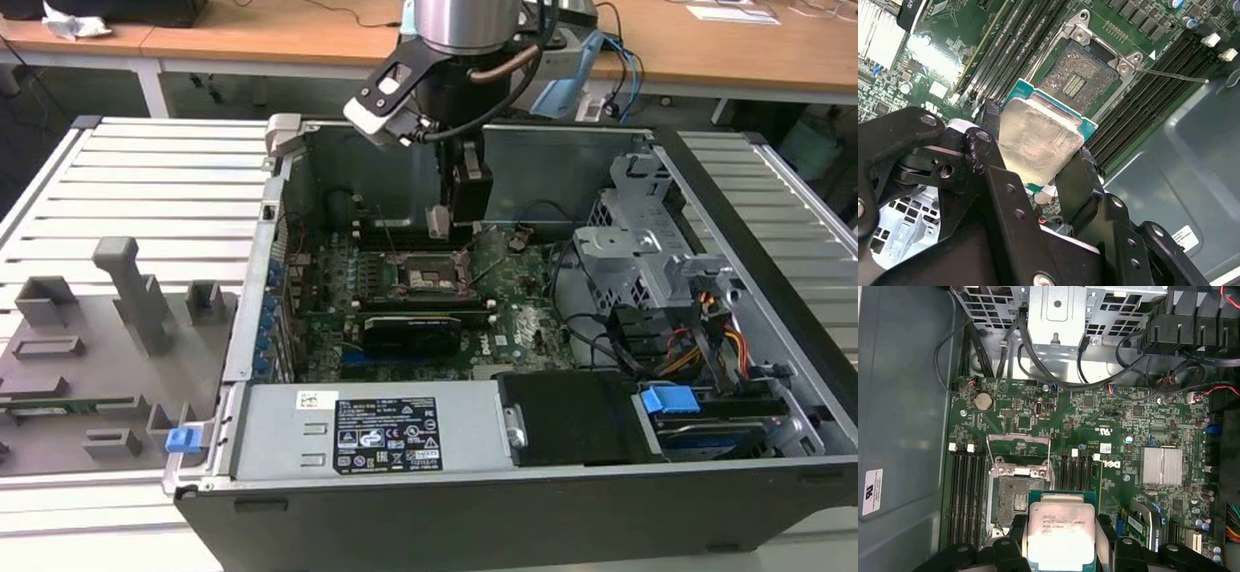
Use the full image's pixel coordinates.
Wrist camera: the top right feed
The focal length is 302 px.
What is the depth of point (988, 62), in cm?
24.4
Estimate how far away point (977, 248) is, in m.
0.071
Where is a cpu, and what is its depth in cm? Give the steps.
Position in the image: (1038, 138)
Edge pixels: (999, 115), (1069, 159)
Apparent size = sqrt((1069 - 999)**2 + (159 - 115)**2) = 83 px
Real size ~ 4.2 cm
Distance from the camera = focal length * real size / apparent size = 302 * 4.2 / 83 = 15.3 cm
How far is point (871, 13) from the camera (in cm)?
22.1
